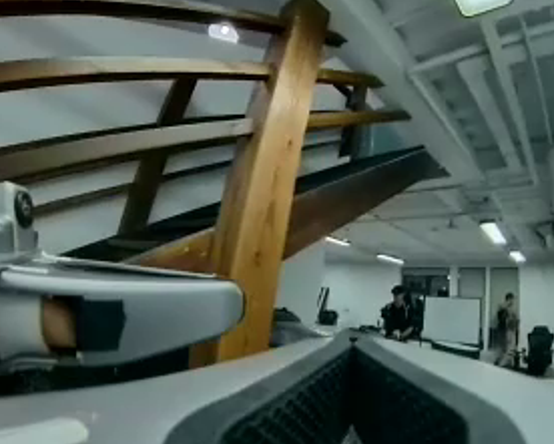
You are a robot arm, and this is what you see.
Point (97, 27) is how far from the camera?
1744 millimeters
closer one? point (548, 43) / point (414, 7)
Point (548, 43)
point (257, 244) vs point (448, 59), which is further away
Point (448, 59)
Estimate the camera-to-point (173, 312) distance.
118 millimeters
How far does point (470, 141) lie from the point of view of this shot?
1959 millimeters
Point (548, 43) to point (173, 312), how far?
1456 millimeters
